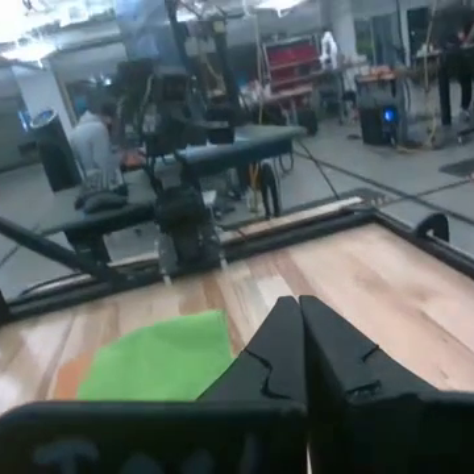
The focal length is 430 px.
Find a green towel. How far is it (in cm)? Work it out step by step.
Pixel: (159, 366)
Edges: (86, 377), (229, 350)
Apparent size = √((229 - 86)² + (377 - 350)²) = 146 px
Actual size ≈ 13.9 cm
Depth = focal length × actual size / apparent size = 430 × 13.9 / 146 = 40.9 cm
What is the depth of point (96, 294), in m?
0.779
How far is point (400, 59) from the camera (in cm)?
469.3
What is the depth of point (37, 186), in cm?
414.7
